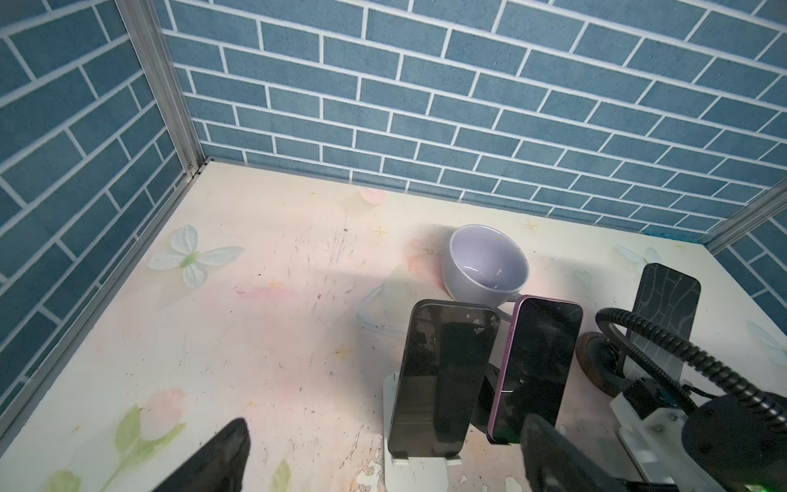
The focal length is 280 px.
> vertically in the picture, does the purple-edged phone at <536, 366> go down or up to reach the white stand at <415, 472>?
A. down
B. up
A. down
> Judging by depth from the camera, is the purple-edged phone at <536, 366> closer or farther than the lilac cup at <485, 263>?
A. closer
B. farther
A. closer
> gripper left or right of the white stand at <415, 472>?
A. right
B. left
B. left
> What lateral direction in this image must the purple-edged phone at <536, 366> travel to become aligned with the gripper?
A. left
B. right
A. left
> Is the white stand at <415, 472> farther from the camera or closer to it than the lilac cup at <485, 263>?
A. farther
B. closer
B. closer
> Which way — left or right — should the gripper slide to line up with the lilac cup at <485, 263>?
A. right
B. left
A. right
